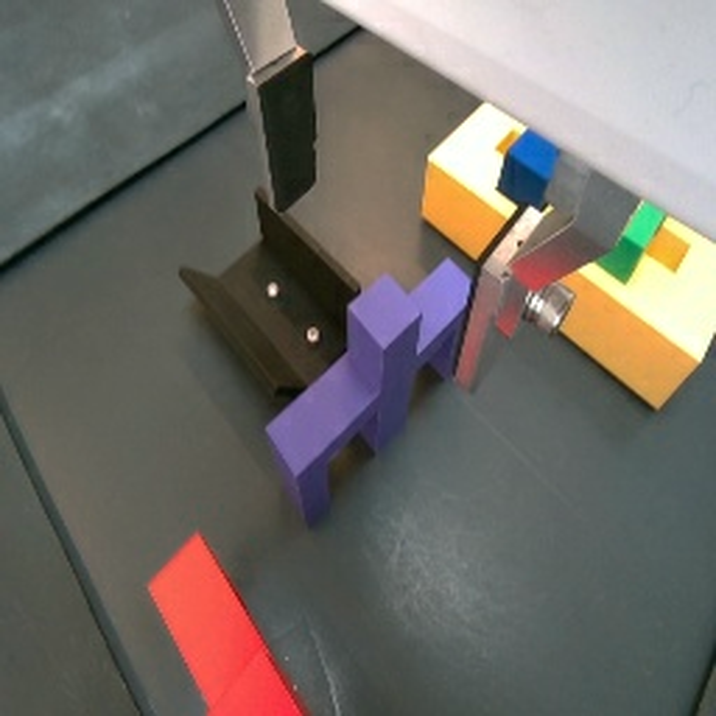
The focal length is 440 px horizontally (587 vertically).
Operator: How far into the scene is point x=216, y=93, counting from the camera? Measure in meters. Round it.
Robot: Looks like 0.48 meters.
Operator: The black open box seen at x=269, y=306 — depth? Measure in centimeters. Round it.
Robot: Somewhere near 37 centimeters.
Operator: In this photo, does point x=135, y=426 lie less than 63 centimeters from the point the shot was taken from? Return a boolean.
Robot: True
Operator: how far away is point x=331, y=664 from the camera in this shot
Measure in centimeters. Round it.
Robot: That's 26 centimeters.
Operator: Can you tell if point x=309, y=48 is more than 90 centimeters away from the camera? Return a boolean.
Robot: False
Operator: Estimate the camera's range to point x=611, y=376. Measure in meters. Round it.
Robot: I'd say 0.34 meters.
